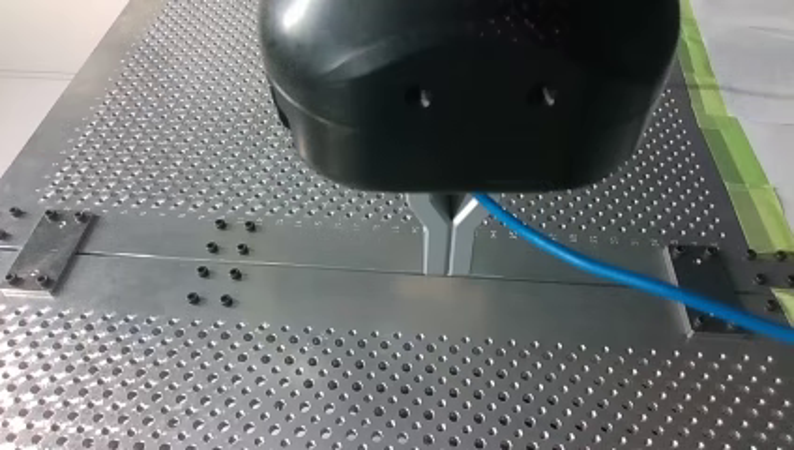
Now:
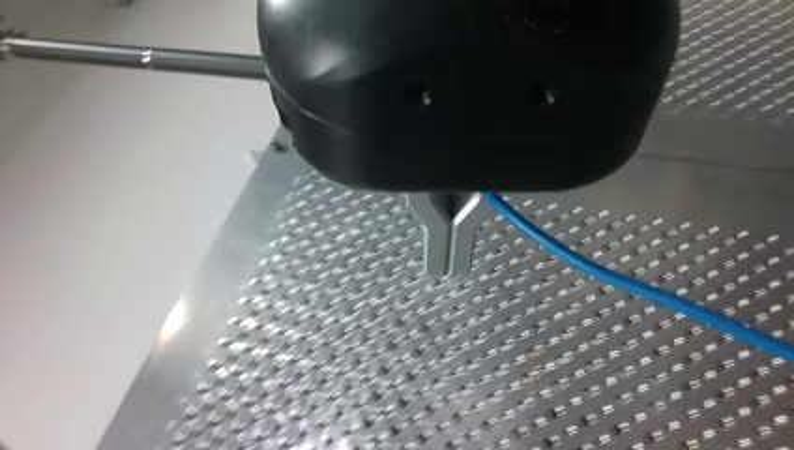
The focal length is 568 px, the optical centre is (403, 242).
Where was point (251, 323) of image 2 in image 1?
out of view
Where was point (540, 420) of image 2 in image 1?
out of view
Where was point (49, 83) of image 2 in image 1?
out of view
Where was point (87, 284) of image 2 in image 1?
out of view
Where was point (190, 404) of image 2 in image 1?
out of view
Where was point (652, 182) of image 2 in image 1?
[310, 292]
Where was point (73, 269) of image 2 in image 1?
out of view
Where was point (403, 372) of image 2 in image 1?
out of view
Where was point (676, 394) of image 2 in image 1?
out of view
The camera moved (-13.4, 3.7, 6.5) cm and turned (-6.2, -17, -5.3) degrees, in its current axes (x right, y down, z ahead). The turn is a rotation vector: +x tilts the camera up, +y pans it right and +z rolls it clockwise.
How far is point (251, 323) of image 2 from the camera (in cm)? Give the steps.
Same point in image 1: out of view, so can't triangulate
Depth ≈ 45.7 cm
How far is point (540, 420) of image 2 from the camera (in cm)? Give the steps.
Same point in image 1: out of view, so can't triangulate
Depth ≈ 37.6 cm
